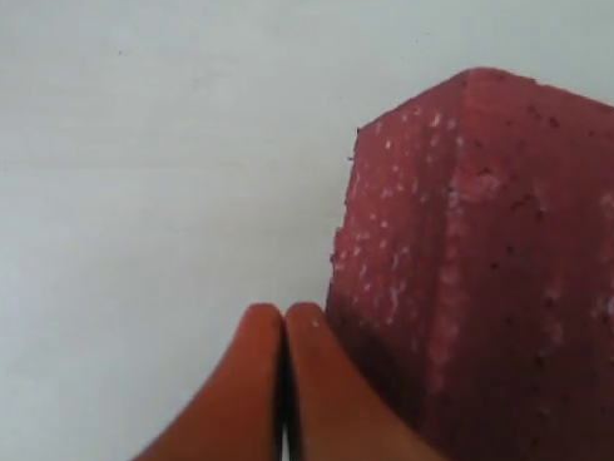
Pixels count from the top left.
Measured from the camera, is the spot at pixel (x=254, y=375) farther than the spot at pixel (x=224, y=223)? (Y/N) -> N
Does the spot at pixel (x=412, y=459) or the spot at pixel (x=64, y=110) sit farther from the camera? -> spot at pixel (x=64, y=110)
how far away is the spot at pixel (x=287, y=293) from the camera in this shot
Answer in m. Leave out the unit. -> 0.212
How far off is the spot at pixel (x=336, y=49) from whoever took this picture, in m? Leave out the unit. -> 0.224
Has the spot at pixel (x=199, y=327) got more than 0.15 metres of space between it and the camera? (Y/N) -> Y
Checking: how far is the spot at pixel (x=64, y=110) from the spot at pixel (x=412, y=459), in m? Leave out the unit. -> 0.173
